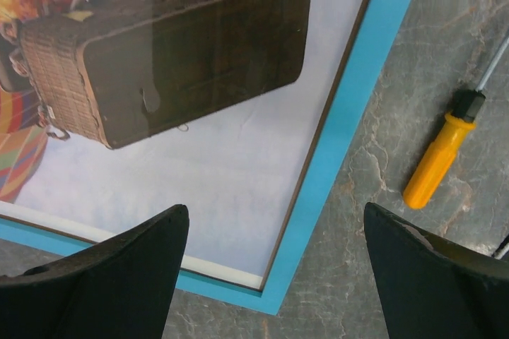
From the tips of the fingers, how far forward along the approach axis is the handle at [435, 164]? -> 5.2 cm
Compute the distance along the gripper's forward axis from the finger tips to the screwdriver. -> 5.9 cm
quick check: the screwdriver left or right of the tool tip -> right
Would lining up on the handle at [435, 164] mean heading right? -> yep
